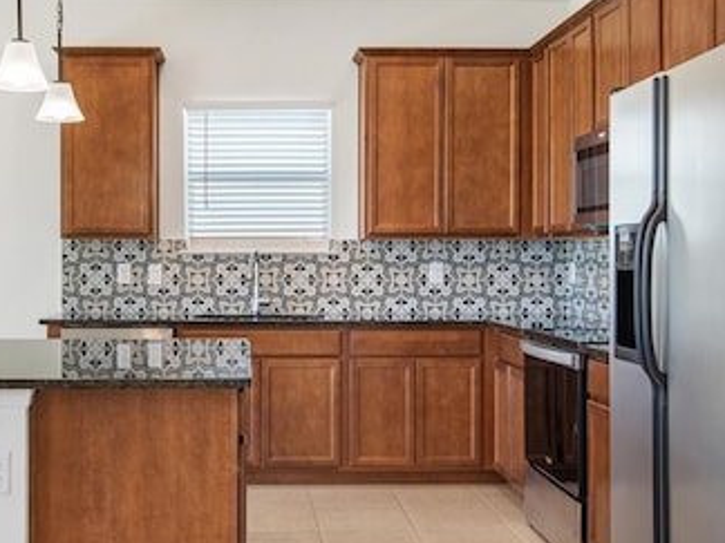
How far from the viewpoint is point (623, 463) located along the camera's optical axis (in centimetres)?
287

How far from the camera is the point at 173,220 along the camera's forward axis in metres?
5.43

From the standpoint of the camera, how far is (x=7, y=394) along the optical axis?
247 centimetres

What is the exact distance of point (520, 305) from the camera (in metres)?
5.66

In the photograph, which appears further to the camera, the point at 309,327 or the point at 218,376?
the point at 309,327

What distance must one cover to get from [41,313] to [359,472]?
2.09m

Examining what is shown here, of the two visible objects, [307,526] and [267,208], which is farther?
[267,208]

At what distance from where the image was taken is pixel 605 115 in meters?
4.28

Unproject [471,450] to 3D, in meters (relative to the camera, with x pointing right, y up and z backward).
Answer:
(0.58, -0.98, -5.09)

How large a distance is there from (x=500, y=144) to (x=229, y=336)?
1.88 m

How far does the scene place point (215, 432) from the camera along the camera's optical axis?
2617 mm

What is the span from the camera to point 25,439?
2492mm

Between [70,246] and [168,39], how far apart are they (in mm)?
1384

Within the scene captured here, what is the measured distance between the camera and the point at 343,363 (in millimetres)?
5003

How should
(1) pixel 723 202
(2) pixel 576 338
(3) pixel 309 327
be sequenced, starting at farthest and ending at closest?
(3) pixel 309 327
(2) pixel 576 338
(1) pixel 723 202

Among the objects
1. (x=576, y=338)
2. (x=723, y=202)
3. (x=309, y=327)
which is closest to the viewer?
(x=723, y=202)

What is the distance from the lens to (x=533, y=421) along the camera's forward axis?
4314mm

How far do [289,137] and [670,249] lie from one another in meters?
3.32

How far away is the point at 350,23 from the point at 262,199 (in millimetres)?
1189

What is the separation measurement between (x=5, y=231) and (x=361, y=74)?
2.30 meters

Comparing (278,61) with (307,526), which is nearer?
(307,526)

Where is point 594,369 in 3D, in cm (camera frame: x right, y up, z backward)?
(88, -38, -363)

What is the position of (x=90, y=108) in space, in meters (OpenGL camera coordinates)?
(-1.53, 0.92, -4.96)
